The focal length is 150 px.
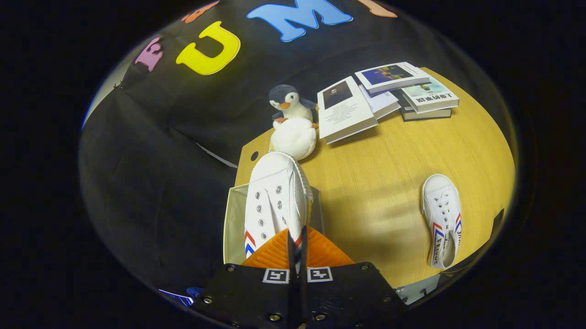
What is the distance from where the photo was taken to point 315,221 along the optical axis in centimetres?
33.1

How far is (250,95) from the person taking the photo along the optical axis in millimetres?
621

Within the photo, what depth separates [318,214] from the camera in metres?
0.359

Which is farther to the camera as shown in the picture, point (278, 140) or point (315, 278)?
point (278, 140)

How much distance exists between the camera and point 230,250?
0.296 m

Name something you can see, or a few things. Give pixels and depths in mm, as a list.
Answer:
- open storage box (233, 219): 354 mm
- table (376, 183): 328 mm
- white canvas shoe (273, 196): 152 mm
- stuffed penguin (290, 123): 451 mm

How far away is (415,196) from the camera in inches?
9.97

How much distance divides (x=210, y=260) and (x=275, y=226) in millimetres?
917

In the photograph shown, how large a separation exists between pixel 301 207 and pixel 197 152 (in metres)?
1.006

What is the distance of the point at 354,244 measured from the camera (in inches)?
11.63

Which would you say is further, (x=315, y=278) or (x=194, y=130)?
(x=194, y=130)

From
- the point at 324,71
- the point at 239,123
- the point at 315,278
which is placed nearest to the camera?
the point at 315,278

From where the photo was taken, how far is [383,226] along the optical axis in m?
0.273

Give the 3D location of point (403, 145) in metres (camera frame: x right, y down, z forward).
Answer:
(0.274, -0.074, 0.315)

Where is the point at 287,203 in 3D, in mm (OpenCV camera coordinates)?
(-9, 35, 136)

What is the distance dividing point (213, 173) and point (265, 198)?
2.996 ft

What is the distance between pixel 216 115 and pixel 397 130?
854 mm

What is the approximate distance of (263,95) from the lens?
62.6cm
